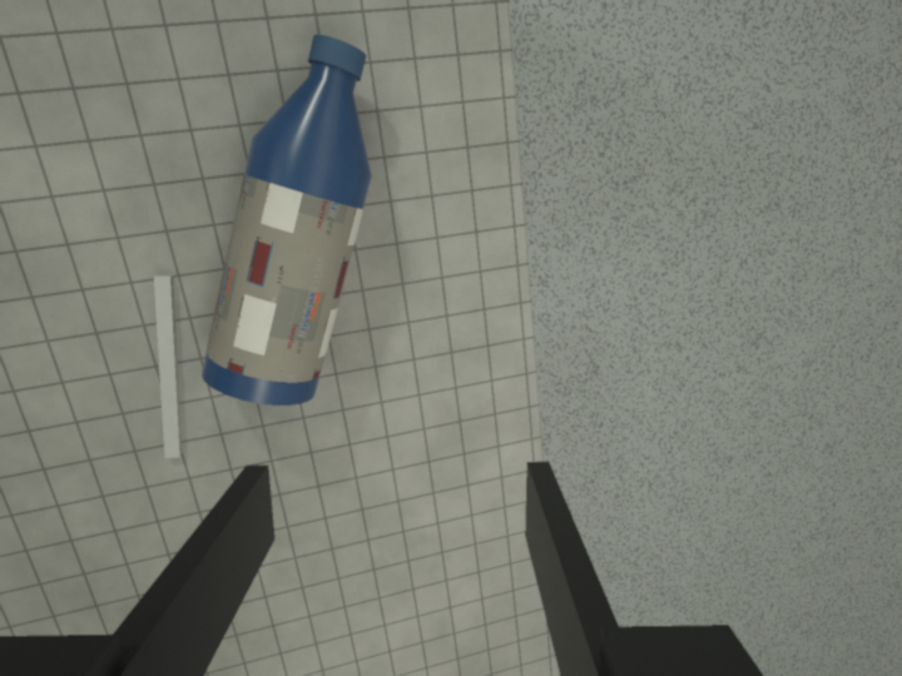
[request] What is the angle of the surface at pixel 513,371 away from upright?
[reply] About 90 degrees.
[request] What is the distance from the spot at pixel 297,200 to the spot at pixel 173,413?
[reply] About 17.9 cm.
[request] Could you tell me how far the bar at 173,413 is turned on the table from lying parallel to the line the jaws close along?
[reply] About 85 degrees.
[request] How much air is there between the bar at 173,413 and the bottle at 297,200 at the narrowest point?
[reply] About 2.9 cm.
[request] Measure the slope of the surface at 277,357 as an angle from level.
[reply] About 11 degrees.
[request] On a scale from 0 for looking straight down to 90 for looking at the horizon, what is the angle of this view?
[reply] About 20 degrees.
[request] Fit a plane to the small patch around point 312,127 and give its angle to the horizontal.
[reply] About 29 degrees.
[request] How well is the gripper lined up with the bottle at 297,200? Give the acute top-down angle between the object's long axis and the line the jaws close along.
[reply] About 72 degrees.
